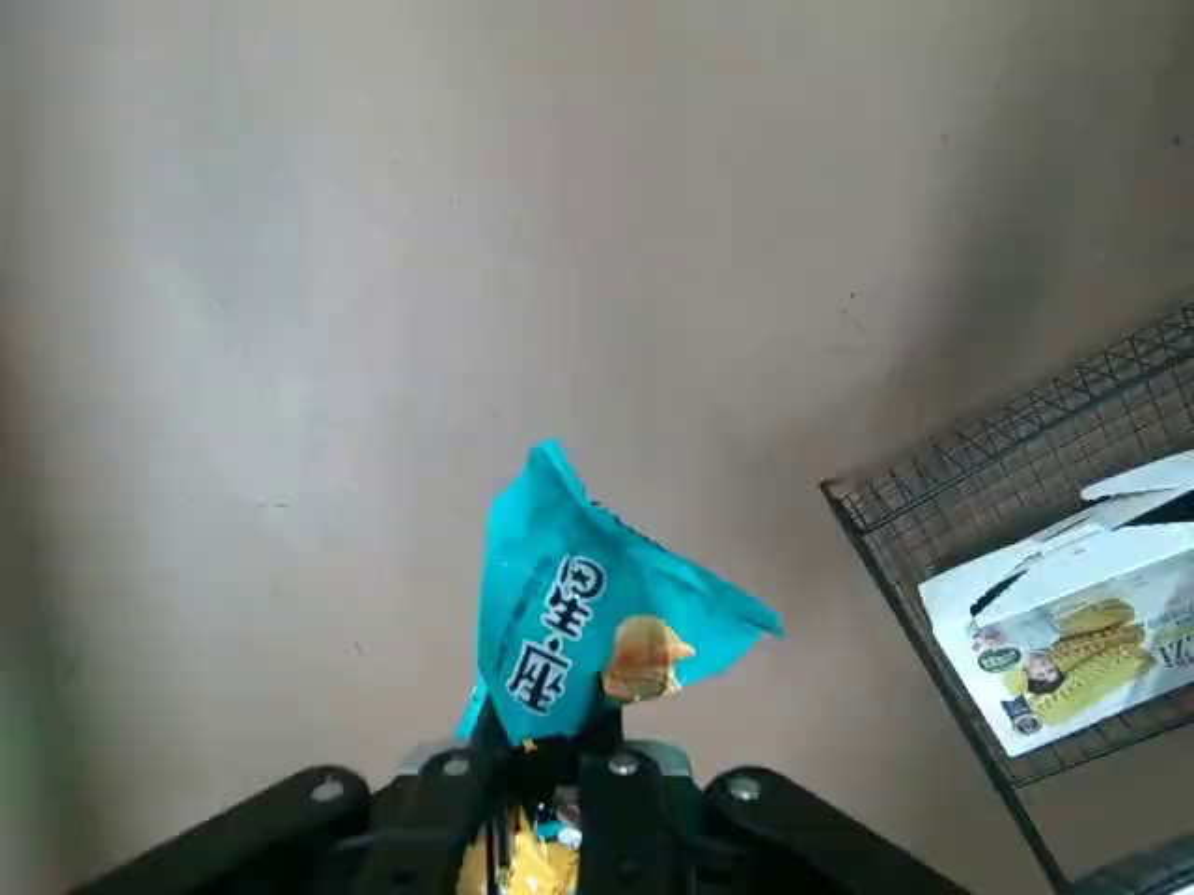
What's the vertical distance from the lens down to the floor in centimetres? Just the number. 38.3
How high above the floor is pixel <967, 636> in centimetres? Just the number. 5.5
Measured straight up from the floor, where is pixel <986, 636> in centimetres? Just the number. 5.7
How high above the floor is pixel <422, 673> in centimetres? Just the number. 0.0
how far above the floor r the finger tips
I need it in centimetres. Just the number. 25.2
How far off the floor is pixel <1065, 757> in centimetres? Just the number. 1.8
